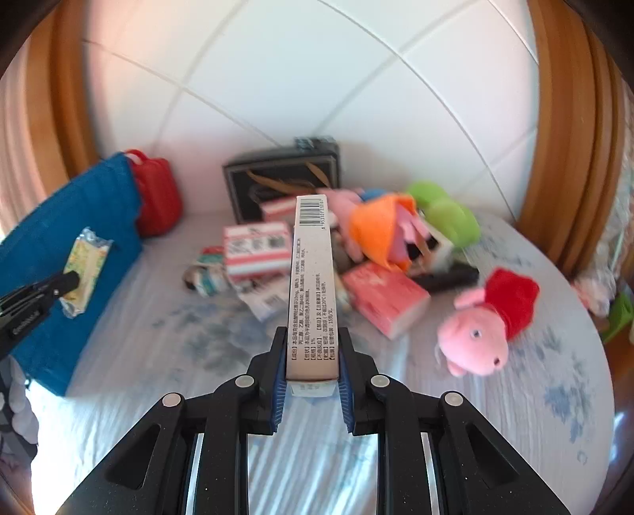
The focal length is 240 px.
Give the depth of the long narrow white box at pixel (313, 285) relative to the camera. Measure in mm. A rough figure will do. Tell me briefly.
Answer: The depth is 134 mm.
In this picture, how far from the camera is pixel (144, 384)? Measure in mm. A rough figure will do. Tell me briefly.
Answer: Maybe 297 mm.
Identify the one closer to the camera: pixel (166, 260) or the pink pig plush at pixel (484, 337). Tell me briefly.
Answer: The pink pig plush at pixel (484, 337).
